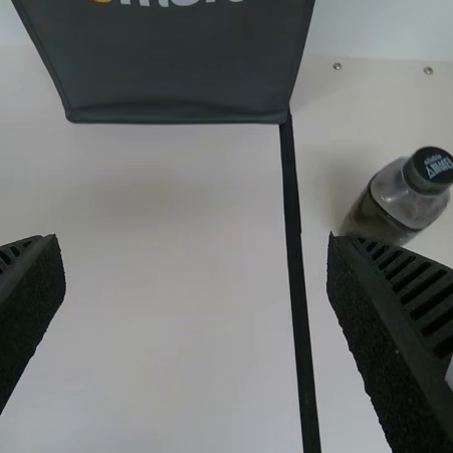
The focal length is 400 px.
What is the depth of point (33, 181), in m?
0.488
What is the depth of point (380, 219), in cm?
37.0
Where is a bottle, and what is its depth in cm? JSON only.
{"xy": [407, 195], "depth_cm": 33.7}
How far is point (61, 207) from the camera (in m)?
0.474
